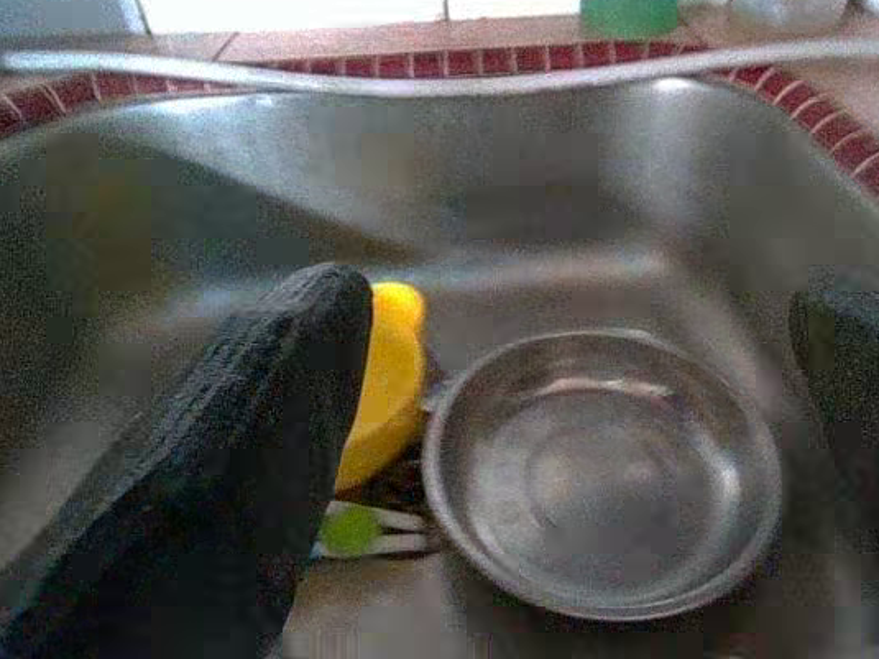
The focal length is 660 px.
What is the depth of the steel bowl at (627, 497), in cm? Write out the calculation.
Actual size ≈ 15.2 cm
Opposite edges: (468, 371), (737, 585)
Apparent size = sqrt((737 - 468)^2 + (585 - 371)^2) = 344 px
Distance = focal length * actual size / apparent size = 660 * 15.2 / 344 = 29.2 cm
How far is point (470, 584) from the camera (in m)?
0.28
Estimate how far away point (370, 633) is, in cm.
26.5
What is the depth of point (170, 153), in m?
0.35
